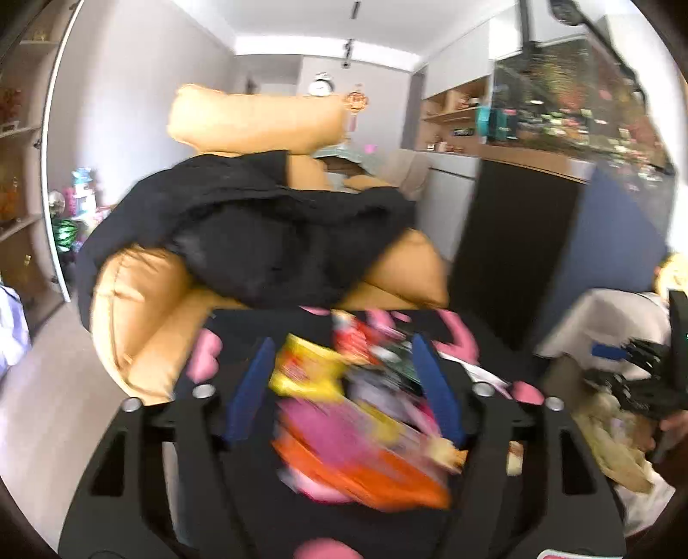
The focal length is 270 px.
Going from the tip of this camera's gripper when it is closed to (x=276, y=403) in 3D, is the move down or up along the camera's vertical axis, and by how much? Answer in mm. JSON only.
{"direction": "down", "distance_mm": 107}

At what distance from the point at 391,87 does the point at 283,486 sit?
4.623 m

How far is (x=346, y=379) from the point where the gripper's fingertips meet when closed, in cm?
19.6

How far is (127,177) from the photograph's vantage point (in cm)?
158.0

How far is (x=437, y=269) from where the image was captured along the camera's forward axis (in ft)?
1.794

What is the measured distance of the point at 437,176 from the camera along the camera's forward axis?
2.535m

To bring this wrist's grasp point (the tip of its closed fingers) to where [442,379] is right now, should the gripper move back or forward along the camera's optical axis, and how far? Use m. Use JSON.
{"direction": "back", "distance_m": 0.051}

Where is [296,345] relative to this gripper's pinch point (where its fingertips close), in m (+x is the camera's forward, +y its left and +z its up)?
(0.194, 0.057, -0.056)

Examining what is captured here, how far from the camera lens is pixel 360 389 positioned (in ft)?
0.959

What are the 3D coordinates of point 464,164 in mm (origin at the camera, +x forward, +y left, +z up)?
(2007, -1084, 970)

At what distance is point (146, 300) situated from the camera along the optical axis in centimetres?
34.1

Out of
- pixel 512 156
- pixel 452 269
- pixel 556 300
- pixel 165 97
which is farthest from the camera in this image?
pixel 165 97

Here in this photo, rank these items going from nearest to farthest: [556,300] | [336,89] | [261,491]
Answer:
[261,491] < [556,300] < [336,89]

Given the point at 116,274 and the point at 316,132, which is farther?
the point at 316,132

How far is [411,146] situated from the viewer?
11.108ft

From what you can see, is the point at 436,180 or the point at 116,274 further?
the point at 436,180

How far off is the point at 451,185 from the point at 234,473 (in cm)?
257.8

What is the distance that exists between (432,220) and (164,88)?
311.9 centimetres

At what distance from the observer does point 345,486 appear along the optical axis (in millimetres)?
151

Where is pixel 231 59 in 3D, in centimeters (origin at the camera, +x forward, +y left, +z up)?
(281.0, 170.2, 334.7)

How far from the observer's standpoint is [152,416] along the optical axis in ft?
0.191

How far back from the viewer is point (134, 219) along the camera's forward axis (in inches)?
14.46

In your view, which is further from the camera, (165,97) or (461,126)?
(461,126)

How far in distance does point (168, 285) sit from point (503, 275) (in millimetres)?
781

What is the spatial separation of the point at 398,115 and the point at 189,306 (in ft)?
14.122

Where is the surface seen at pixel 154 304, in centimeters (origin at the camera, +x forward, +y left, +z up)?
(35.9, 31.1, -4.9)

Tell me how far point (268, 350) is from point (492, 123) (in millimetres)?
880
